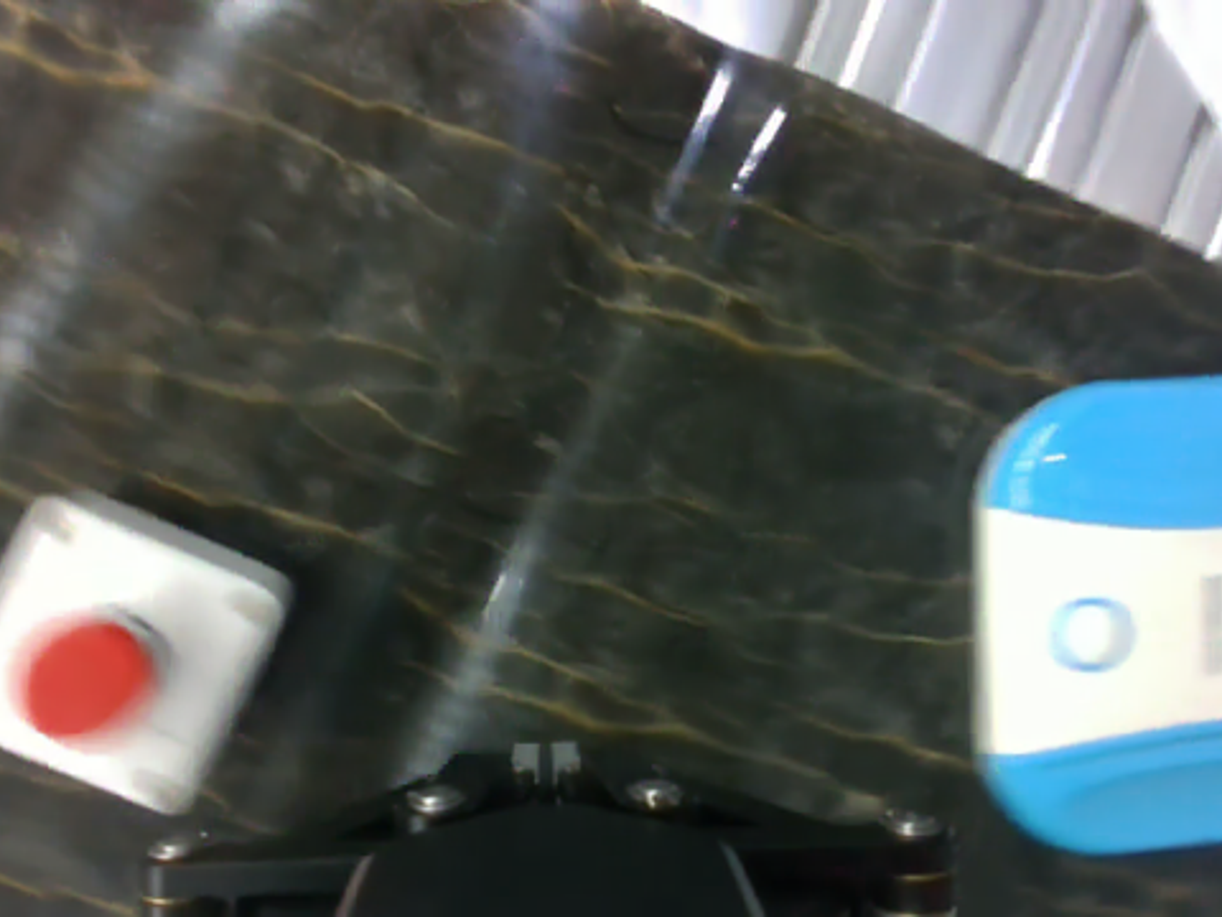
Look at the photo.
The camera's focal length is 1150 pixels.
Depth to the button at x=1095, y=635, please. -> 0.41 meters.
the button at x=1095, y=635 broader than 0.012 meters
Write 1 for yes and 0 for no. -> 1
